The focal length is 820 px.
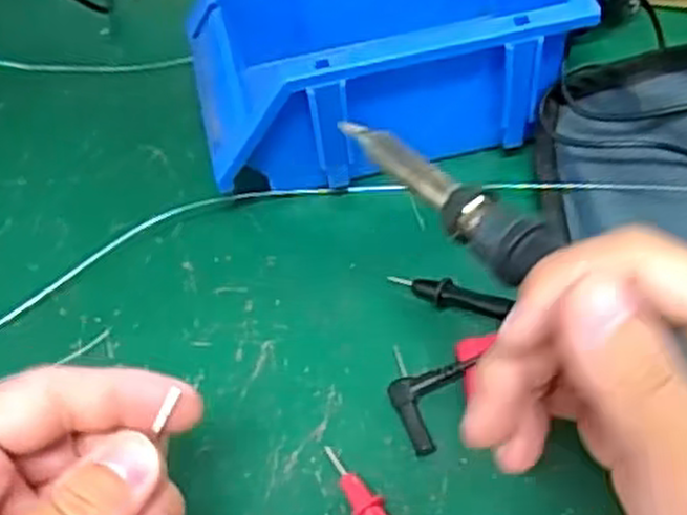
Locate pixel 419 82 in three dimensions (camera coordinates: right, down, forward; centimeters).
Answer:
(3.6, -8.1, 40.3)

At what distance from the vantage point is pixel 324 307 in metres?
0.383

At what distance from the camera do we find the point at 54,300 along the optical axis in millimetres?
401

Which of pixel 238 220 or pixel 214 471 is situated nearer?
pixel 214 471

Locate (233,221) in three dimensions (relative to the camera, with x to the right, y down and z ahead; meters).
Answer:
(-0.054, -0.016, 0.419)

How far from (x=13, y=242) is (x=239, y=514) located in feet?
0.643

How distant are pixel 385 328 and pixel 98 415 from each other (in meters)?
0.161

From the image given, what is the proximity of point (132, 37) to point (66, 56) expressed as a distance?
0.040 metres

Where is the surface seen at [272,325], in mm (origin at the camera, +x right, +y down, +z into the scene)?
(-32, 32, 378)

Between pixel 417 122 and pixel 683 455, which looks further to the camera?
pixel 417 122

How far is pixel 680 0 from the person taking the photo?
1.529 ft

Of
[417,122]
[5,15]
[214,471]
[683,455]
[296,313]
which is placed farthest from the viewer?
[5,15]

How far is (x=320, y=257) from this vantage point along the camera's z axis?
40.2 centimetres

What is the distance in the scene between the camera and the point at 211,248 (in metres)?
0.409

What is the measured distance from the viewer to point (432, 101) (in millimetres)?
411

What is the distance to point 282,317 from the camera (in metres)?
0.381

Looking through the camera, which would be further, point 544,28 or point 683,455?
point 544,28

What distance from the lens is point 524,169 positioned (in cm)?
41.9

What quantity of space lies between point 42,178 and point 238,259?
5.02 inches

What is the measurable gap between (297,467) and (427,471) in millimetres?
54

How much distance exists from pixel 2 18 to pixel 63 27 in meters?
0.043

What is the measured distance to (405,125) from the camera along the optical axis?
1.385 feet

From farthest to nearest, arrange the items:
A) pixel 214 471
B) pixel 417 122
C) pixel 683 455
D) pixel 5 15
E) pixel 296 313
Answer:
pixel 5 15
pixel 417 122
pixel 296 313
pixel 214 471
pixel 683 455
